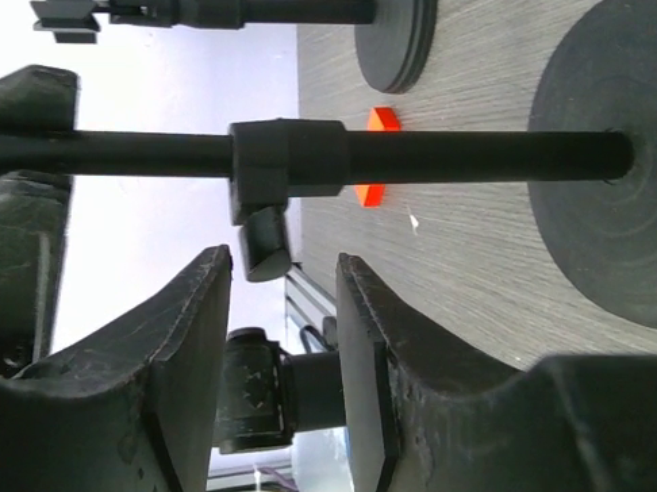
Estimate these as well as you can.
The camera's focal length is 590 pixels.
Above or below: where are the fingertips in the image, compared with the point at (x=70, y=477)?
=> above
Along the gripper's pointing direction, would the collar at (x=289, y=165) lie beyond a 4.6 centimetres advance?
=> no
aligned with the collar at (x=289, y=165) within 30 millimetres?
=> yes
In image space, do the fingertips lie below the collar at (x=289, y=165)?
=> yes
